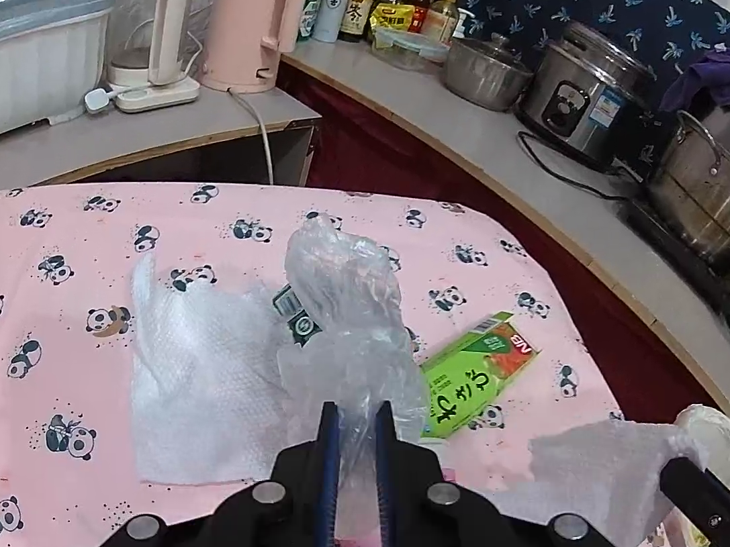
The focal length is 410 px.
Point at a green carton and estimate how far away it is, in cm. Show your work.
Location: (477, 370)
Edges: (447, 346), (488, 405)
Size in the image = √((488 − 447)² + (405 − 346)²) = 72 px
Real size ≈ 5.3 cm
Distance from the camera = focal length × real size ÷ size in the image = 410 × 5.3 ÷ 72 = 30.2 cm
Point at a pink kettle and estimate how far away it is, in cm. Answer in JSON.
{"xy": [252, 25], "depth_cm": 54.8}
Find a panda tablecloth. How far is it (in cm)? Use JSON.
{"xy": [21, 474], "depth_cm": 17.0}
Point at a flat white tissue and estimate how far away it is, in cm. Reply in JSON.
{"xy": [202, 387], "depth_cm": 25.0}
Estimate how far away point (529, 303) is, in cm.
39.0
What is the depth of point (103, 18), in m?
0.382
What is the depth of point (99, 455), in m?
0.198
